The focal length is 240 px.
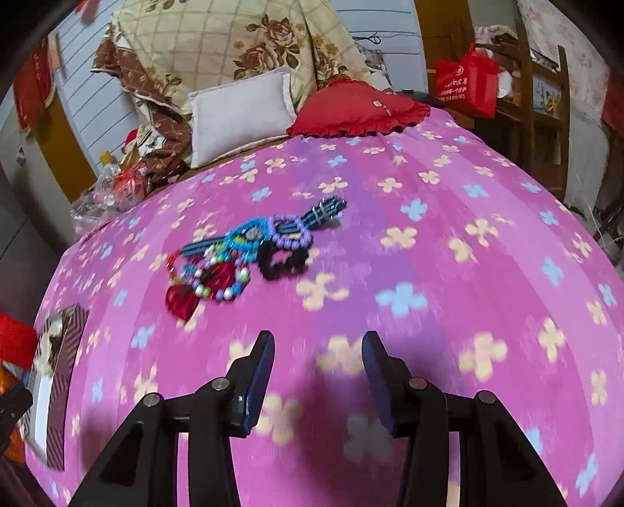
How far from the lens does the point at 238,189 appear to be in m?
0.432

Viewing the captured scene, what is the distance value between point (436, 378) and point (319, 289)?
13.8cm

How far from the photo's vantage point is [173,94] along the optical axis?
63.3 cm

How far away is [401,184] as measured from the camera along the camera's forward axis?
0.326 meters

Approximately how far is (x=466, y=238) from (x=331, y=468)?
0.266m

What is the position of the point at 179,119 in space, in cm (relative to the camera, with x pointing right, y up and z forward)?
(-53.8, 63.0, 69.7)

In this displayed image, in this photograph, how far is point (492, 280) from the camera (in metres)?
0.194

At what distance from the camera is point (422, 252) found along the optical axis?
0.781ft

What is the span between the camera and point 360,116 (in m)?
0.493

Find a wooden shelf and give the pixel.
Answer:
[541,101]

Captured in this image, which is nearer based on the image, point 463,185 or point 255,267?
point 255,267

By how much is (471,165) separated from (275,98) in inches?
28.23

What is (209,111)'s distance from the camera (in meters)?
0.699

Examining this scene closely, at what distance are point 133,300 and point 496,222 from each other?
532 millimetres

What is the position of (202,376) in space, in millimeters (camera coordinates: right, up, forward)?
(-108, -97, 200)

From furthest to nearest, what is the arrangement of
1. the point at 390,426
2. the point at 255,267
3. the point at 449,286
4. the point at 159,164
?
1. the point at 159,164
2. the point at 255,267
3. the point at 449,286
4. the point at 390,426

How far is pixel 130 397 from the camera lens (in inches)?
7.59

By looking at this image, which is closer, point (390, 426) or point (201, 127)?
point (390, 426)
